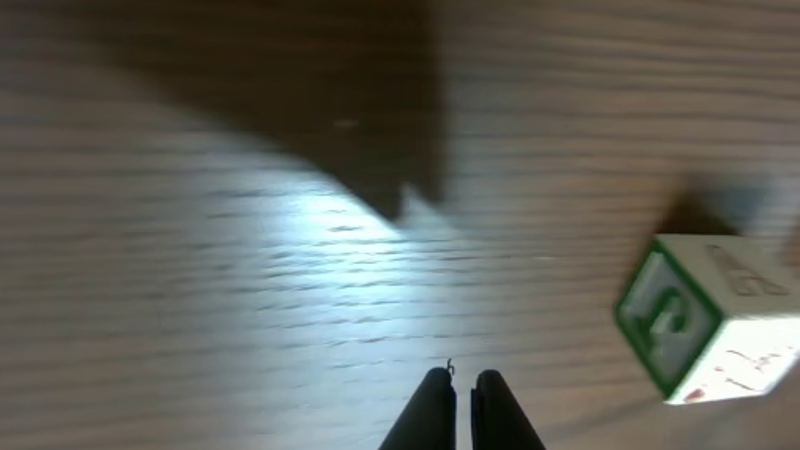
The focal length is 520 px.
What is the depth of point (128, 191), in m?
0.09
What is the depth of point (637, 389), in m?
0.17
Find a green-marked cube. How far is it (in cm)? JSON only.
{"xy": [721, 318], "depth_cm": 10.7}
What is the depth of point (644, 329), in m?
0.13
